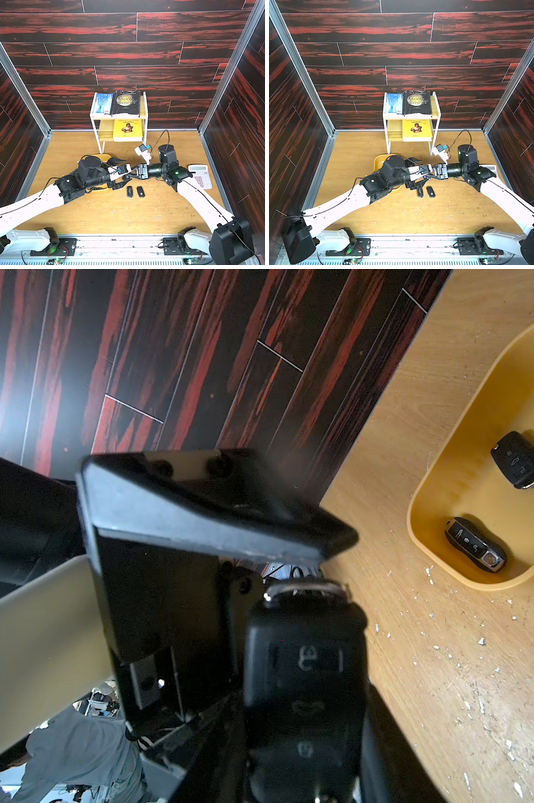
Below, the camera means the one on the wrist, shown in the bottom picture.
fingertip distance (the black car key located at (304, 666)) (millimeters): 28
